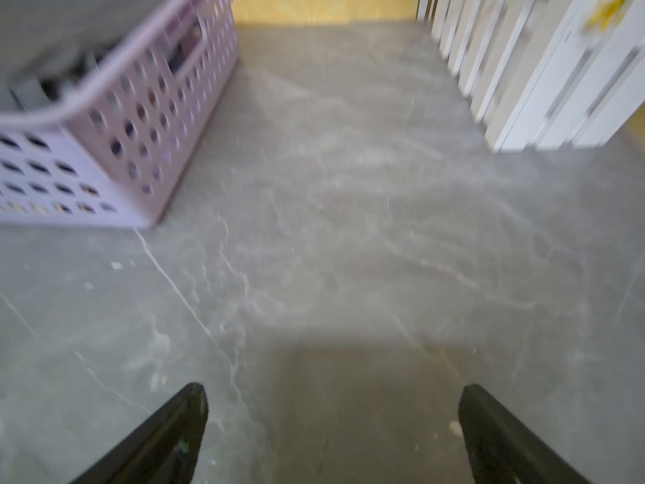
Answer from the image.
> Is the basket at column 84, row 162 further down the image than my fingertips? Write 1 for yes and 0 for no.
0.
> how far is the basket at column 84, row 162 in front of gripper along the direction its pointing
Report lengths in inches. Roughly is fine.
Around 3 in forward.
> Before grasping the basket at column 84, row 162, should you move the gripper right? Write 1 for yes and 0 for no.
0
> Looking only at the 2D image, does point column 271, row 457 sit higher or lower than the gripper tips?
Point column 271, row 457 is lower in the 2D image.
